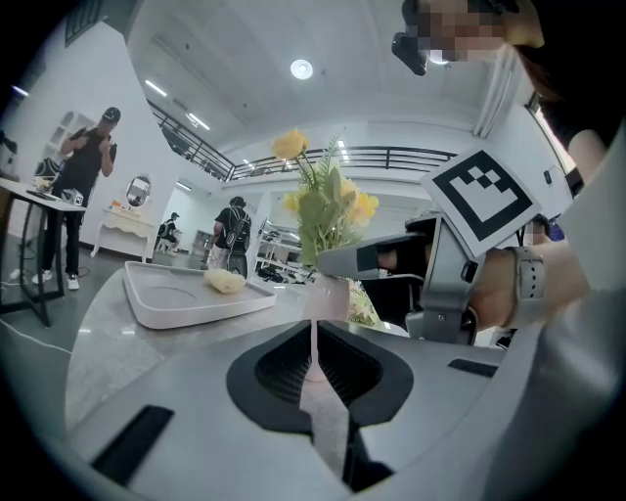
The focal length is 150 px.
* **the vase seen at [331, 298]/pixel [444, 257] closer to camera:** Pixel [444, 257].
* **shallower of pixel [244, 138] and pixel [320, 191]:** Pixel [320, 191].
* **depth reading for pixel [240, 137]:** 4.10 meters.
* **pixel [265, 131] distance from lens:** 3.84 meters.
* **pixel [358, 141] depth:** 3.08 meters.
* **pixel [320, 191] to pixel [358, 141] dist:** 4.06 meters.
* **pixel [377, 223] distance from viewpoint:** 3.77 meters.
